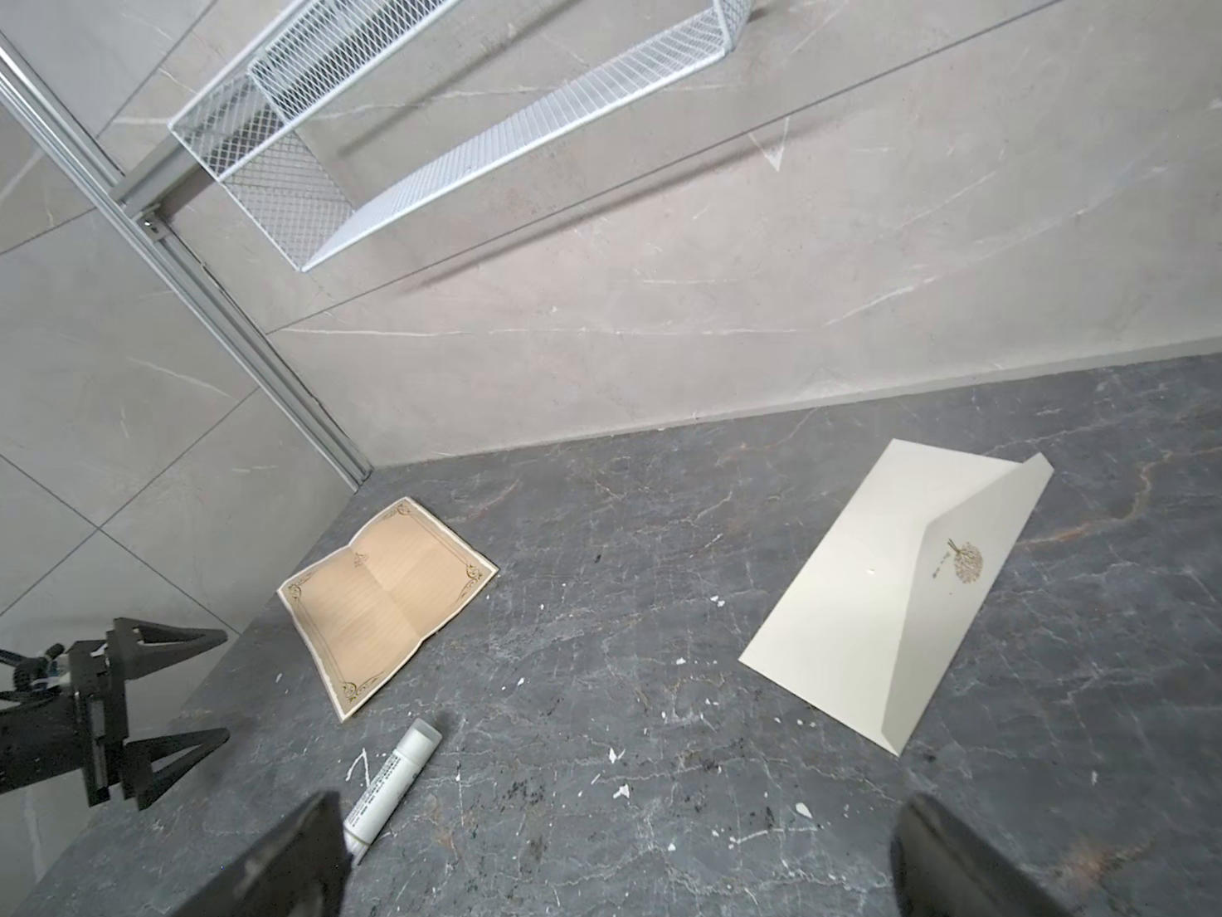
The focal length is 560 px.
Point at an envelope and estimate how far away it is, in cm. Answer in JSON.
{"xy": [859, 637], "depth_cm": 35.6}
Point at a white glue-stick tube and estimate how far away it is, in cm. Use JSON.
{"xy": [416, 744], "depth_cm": 42.8}
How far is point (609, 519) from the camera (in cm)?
54.5
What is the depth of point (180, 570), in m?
0.734
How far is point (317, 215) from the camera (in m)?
0.540
